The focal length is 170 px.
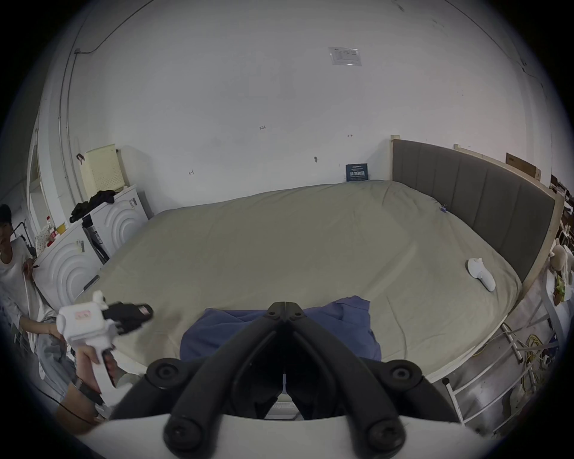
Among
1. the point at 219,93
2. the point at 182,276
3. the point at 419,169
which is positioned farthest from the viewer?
the point at 219,93

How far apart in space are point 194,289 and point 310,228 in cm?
47.4

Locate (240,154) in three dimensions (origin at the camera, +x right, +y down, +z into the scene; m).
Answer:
(-0.337, -0.547, 1.129)

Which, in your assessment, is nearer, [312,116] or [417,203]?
[417,203]

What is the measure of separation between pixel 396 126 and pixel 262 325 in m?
1.497

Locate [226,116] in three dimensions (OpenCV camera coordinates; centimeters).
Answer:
(-42.7, -80.3, 97.7)

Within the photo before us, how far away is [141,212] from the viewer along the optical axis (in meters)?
1.173

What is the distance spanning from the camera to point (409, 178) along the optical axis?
852mm

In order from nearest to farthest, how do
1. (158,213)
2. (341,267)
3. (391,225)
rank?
1. (341,267)
2. (391,225)
3. (158,213)

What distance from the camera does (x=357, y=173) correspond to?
1180mm

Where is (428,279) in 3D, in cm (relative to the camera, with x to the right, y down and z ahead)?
(38.8, 13.6, 34.9)

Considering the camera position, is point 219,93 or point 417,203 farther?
point 219,93

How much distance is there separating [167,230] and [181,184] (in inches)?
21.06

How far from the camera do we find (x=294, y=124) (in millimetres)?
1023

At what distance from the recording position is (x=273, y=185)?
49.04 inches

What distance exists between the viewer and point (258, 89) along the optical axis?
886 millimetres

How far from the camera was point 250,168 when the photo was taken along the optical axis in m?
1.182

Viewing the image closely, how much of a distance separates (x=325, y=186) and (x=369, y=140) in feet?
1.681

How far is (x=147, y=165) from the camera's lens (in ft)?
3.692

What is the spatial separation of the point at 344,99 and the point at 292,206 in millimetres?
874

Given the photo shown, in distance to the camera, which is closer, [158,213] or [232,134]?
[232,134]

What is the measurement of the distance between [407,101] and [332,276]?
1.455 m

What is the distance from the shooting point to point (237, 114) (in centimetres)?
97.7
